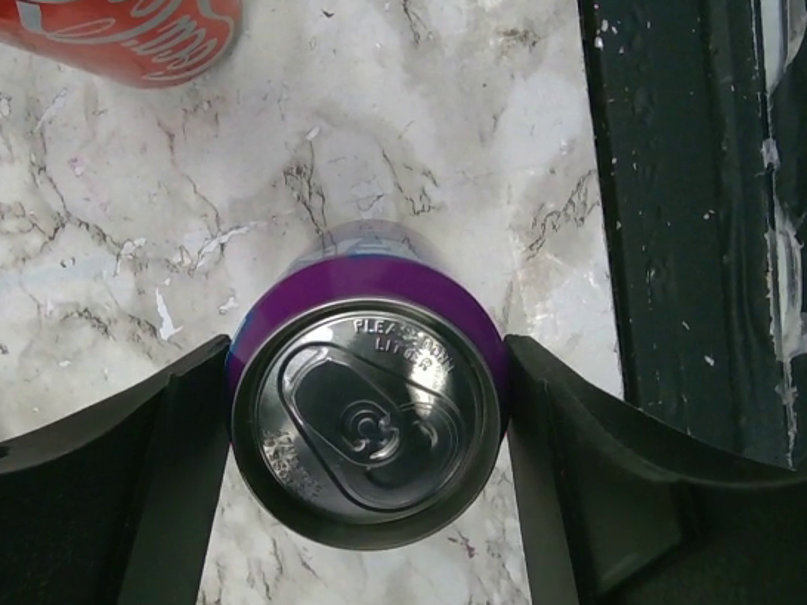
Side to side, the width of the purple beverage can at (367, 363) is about 6.1 centimetres.
